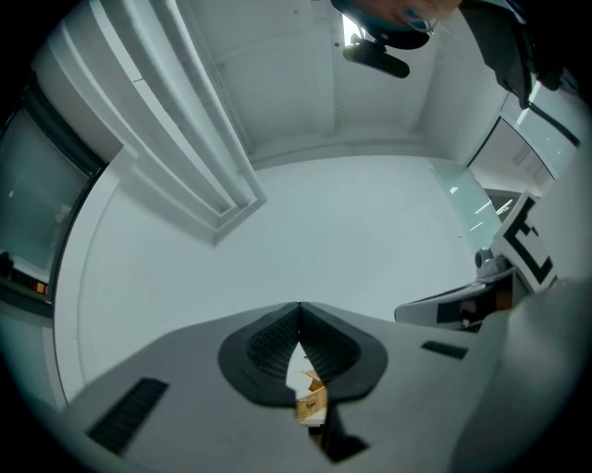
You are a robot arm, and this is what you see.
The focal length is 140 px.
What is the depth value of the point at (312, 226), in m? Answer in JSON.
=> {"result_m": 1.102}
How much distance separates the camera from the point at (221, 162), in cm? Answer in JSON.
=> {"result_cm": 85.4}
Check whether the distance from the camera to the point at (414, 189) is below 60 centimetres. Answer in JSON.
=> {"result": false}
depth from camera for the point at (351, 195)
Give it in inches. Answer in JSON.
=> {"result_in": 46.1}
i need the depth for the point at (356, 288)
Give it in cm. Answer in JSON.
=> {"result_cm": 86.7}
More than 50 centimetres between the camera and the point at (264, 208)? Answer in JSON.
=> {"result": true}
